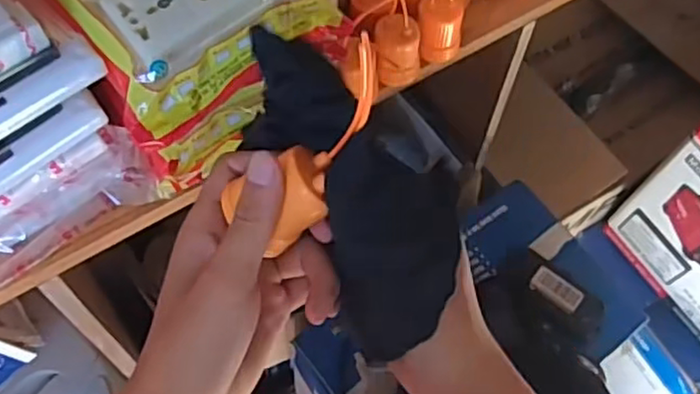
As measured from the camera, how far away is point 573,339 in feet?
2.143

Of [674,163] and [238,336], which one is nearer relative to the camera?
[238,336]

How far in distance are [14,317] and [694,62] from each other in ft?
3.388

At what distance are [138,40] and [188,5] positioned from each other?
36 mm

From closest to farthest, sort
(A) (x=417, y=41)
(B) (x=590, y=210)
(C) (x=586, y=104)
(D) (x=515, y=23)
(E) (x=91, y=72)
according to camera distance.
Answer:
(E) (x=91, y=72)
(A) (x=417, y=41)
(D) (x=515, y=23)
(B) (x=590, y=210)
(C) (x=586, y=104)

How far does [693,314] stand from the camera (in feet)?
2.714

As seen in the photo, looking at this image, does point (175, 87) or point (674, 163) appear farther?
point (674, 163)

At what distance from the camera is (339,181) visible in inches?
12.05

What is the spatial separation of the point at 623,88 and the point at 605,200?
0.811ft

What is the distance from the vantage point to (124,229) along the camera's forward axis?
50.1 centimetres

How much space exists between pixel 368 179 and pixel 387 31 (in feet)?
0.839

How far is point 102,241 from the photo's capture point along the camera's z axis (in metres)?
0.498

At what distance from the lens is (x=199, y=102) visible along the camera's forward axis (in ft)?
1.318

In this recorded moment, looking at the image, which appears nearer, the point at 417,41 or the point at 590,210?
the point at 417,41

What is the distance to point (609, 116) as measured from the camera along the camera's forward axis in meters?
0.966

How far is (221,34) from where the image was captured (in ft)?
1.300

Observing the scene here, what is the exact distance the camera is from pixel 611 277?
88.5 centimetres

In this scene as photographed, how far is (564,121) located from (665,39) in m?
0.363

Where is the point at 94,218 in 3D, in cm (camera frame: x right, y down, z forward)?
(-19.1, 1.6, 49.3)

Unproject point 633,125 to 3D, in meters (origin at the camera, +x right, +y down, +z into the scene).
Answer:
(0.406, -0.102, 0.945)

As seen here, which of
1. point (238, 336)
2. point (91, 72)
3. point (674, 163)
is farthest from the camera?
point (674, 163)

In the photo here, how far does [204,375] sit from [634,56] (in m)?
0.951

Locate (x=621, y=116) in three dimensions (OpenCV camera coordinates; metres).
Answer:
(0.397, -0.118, 0.965)
